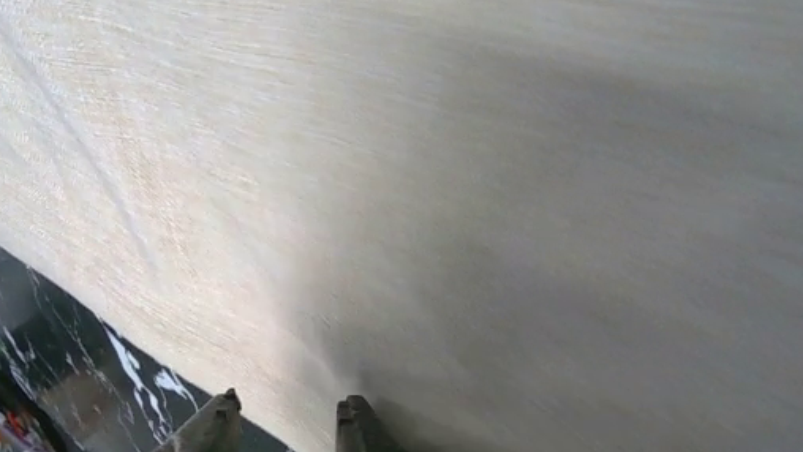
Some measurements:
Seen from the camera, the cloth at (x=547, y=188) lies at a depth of 90 mm.
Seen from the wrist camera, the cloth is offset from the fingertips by 38 mm right.
